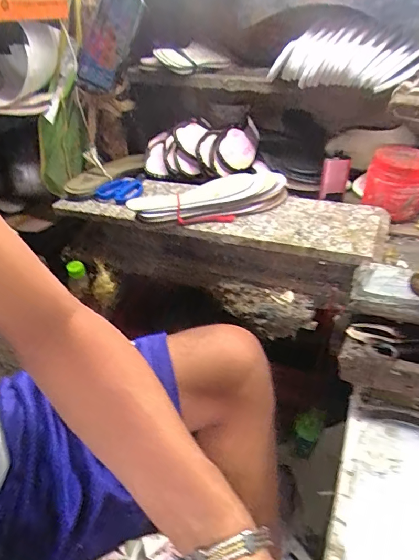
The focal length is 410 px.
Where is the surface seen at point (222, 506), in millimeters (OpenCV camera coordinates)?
(9, 163, 293)

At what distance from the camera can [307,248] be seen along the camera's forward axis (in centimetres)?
60.6

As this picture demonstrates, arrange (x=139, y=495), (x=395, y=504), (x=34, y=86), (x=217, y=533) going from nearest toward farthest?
(x=217, y=533) → (x=139, y=495) → (x=395, y=504) → (x=34, y=86)

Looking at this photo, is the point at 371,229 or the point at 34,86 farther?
the point at 34,86

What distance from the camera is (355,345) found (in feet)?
1.832

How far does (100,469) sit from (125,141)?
27.47 inches

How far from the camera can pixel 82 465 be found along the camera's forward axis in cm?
45.0

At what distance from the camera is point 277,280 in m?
0.650

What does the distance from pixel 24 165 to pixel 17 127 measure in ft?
0.276

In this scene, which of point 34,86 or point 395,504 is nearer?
point 395,504

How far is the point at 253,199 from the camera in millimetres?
690

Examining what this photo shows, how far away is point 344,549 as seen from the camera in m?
0.431

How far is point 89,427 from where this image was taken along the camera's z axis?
342mm

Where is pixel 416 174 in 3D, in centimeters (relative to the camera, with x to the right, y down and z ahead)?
(32.5, -16.6, 63.9)

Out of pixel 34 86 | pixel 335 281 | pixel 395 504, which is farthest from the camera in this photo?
pixel 34 86

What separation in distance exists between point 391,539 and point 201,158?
65.5 cm

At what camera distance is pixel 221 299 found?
0.679m

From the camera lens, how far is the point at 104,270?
78.0 cm

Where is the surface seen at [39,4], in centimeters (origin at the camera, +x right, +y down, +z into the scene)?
(-27.4, -44.2, 66.4)

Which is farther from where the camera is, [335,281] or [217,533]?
[335,281]

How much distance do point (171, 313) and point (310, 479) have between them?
479mm

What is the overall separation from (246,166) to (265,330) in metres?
0.345

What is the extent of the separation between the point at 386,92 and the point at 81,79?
0.551 meters
